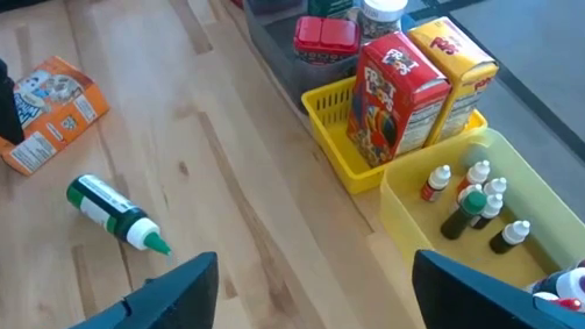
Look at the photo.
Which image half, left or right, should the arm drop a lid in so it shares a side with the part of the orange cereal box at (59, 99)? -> left
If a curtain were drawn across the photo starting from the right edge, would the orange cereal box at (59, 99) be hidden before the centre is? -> no
